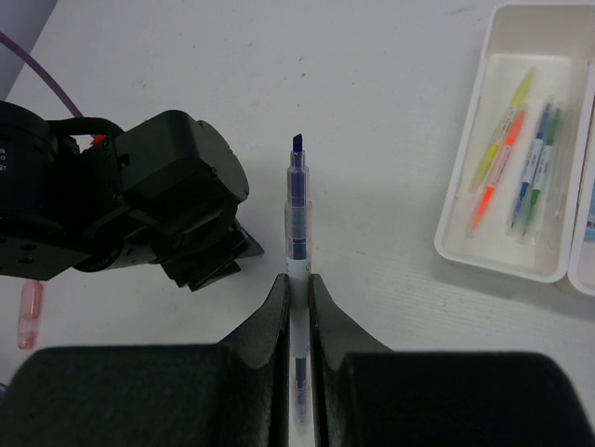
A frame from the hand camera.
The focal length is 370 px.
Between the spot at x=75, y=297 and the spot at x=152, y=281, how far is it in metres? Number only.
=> 0.119
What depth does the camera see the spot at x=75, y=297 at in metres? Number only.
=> 0.477
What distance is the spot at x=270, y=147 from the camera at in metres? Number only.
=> 0.460
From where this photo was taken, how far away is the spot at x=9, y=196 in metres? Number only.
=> 0.160
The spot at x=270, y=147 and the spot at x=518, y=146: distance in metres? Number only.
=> 0.277
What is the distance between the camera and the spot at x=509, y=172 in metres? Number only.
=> 0.362
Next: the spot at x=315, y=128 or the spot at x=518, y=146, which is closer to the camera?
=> spot at x=518, y=146
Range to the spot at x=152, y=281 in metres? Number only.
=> 0.450
